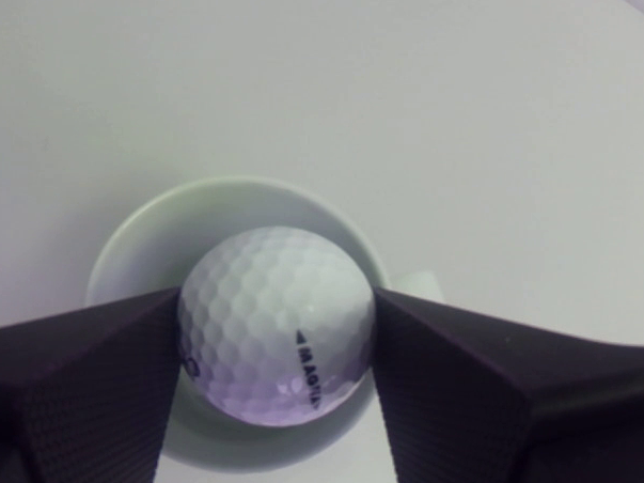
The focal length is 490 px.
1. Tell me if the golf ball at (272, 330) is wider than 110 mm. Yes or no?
No.
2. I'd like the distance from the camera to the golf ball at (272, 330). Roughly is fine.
11 cm.
